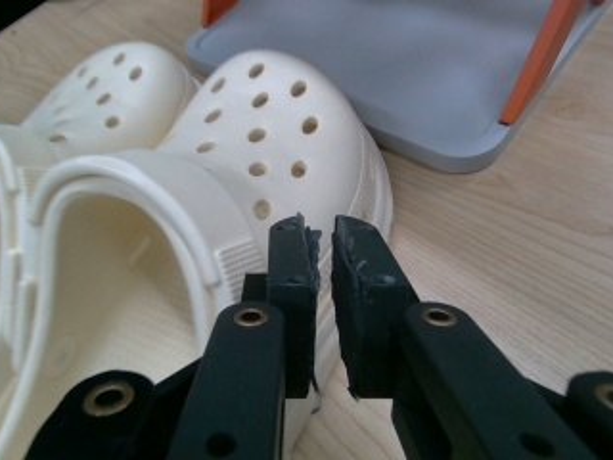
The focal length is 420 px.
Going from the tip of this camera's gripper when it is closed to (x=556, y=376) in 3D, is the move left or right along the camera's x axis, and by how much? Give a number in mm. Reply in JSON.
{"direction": "right", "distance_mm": 90}

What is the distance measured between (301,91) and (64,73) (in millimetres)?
281

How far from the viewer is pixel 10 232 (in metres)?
0.141

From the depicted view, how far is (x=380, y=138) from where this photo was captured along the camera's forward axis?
230 millimetres

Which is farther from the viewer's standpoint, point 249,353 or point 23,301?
point 23,301

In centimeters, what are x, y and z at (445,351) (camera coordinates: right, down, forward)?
(2.0, 1.8, 6.2)

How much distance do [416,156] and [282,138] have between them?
3.36 inches

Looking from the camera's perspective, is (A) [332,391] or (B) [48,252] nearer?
(B) [48,252]

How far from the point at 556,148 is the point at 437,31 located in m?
0.107

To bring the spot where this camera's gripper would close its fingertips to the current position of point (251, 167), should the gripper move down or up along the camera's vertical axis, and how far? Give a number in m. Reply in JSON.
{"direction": "up", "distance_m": 0.031}

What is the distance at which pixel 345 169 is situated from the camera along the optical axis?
6.43 inches

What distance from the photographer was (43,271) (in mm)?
137

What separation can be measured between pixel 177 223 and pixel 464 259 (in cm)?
14.1

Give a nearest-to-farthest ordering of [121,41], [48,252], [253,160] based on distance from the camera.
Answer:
[48,252] < [253,160] < [121,41]

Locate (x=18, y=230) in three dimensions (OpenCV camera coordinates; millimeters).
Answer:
(-102, 0, 141)

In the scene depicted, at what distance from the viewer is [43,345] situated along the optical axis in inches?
5.60

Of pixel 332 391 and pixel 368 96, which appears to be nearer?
pixel 332 391

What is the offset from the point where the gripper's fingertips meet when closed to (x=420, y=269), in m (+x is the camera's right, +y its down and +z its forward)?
(0.048, 0.011, 0.080)

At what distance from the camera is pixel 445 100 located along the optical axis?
0.751ft

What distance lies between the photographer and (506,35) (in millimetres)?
248

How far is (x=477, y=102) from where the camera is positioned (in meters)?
0.223

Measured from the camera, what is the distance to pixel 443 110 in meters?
0.226

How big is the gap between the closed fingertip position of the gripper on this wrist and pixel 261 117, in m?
0.085

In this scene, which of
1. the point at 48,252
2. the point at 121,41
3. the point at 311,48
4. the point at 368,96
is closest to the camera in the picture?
the point at 48,252

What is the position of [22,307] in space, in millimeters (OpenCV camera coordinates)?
(-99, 27, 139)
